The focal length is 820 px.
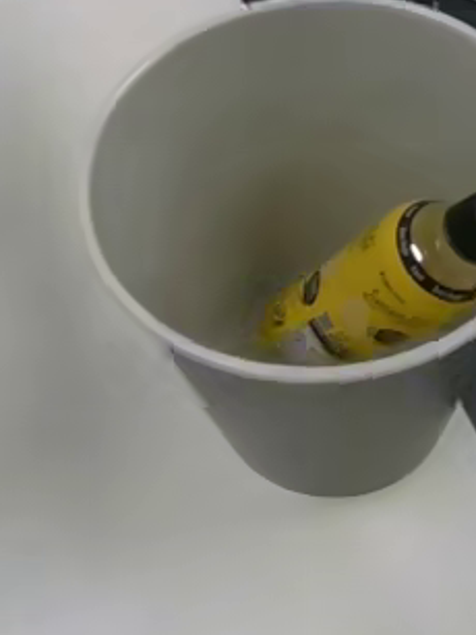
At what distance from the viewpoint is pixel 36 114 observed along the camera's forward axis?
0.698 metres

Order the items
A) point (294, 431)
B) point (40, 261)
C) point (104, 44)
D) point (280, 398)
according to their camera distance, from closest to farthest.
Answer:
point (280, 398) < point (294, 431) < point (40, 261) < point (104, 44)

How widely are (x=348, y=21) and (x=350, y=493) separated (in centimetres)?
27.1

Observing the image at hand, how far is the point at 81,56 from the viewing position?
726mm

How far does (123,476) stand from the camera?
1.732 ft

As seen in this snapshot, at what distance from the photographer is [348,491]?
0.486m

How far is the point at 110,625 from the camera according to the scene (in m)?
0.484

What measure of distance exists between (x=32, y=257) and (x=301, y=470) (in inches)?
11.50

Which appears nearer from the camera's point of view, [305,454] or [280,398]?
[280,398]

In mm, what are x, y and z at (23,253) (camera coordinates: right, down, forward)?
(-163, -49, 626)

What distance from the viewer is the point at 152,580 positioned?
494mm

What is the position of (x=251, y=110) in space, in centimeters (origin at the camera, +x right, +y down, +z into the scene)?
(0.7, -11.2, 43.5)

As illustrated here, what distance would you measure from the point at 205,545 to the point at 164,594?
0.122ft

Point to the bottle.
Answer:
(388, 276)

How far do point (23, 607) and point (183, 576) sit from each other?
97mm

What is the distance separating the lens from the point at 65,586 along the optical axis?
1.636ft

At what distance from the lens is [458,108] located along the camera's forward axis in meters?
0.399

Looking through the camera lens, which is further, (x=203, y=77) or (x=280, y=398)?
(x=203, y=77)
